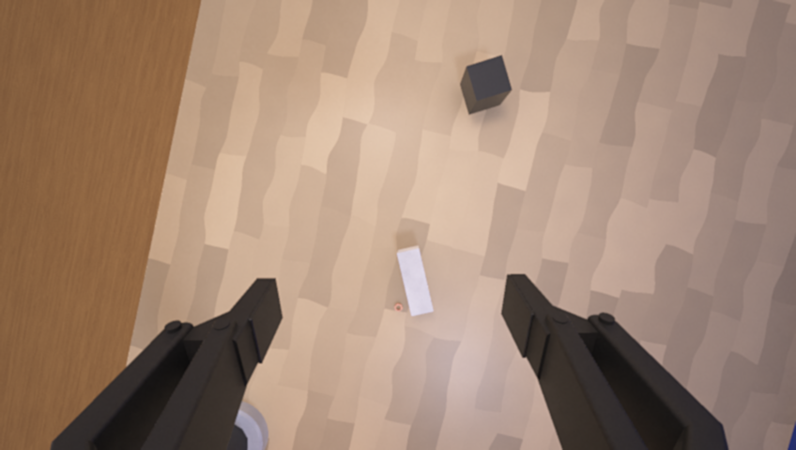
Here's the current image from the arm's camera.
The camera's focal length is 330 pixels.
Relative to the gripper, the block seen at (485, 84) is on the right.
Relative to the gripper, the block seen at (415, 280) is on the right.
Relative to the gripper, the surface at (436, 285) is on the right.
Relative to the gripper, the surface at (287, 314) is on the left.
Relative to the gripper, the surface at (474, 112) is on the right.
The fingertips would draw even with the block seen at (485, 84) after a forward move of 28.4 centimeters.
